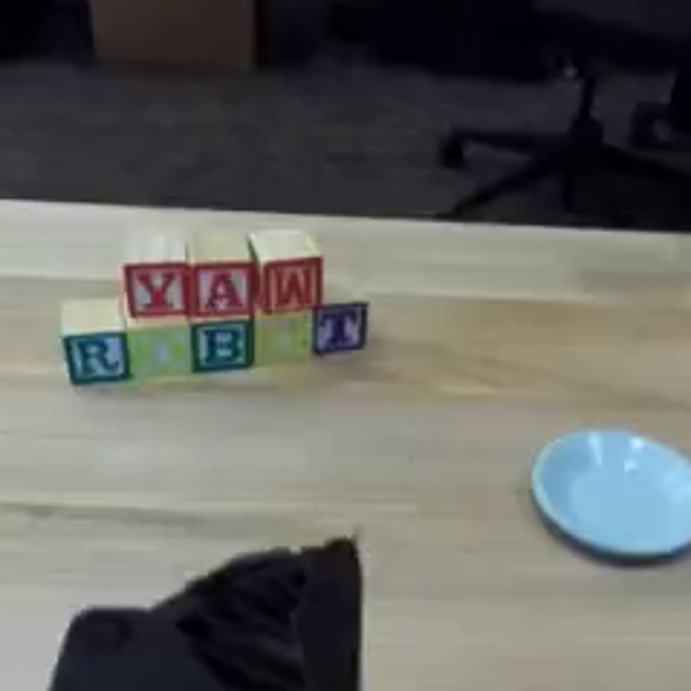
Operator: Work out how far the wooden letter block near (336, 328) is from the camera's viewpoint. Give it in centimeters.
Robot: It's about 53.9 centimeters away.
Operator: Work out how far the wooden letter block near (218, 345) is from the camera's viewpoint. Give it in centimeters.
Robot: I'd say 52.2 centimeters.
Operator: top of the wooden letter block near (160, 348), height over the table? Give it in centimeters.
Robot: It reaches 2.9 centimeters.
